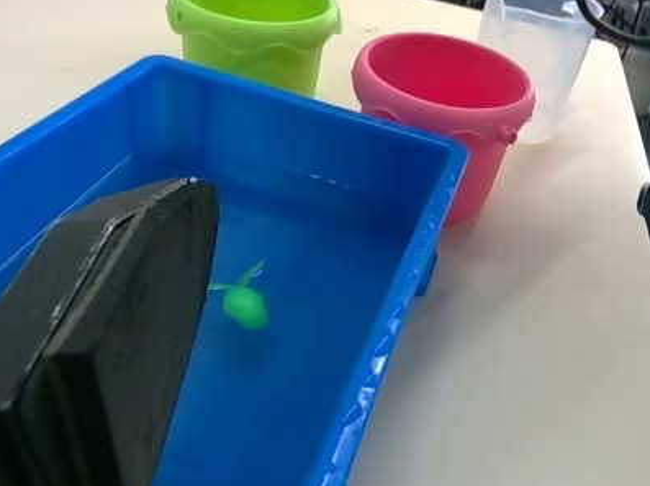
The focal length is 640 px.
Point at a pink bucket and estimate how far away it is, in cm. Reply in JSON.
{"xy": [452, 87], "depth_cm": 41.1}
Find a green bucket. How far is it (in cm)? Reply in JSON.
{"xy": [252, 25], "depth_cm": 36.7}
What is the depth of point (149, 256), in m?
0.069
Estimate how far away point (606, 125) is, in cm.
53.5
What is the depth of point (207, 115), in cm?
34.6
